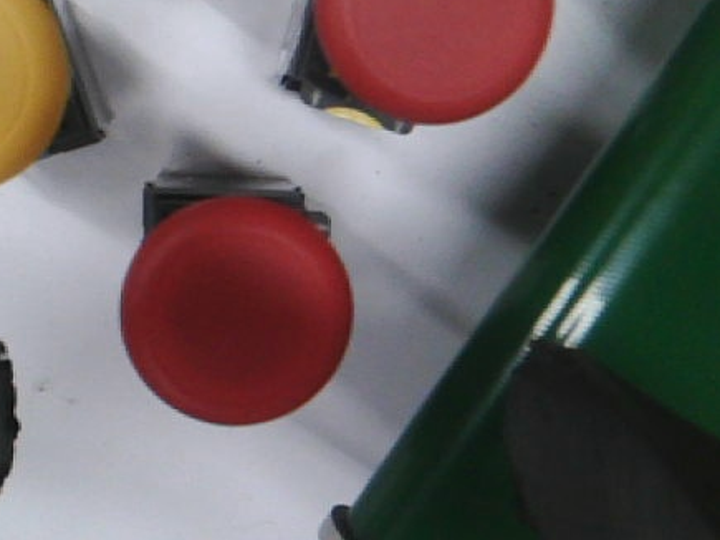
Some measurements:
Width-wise, the red button at (237, 308) comes in at 4 cm.
The red button at (237, 308) appears at a camera distance of 13 cm.
